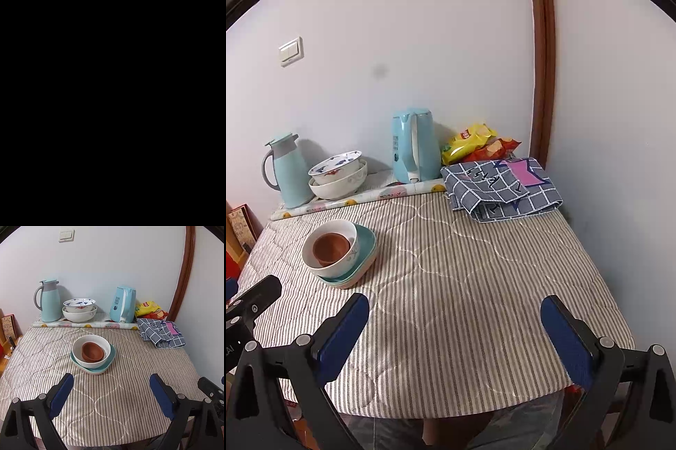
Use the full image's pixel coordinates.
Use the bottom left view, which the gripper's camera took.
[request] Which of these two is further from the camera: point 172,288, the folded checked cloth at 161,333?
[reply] Point 172,288 is the more distant one.
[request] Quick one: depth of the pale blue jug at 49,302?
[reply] 474 mm or so.
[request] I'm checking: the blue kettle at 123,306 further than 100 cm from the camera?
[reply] no
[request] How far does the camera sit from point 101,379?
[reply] It's 323 mm away.
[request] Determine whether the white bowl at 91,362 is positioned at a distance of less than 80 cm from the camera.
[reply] yes
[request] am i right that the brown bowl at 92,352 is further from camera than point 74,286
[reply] no
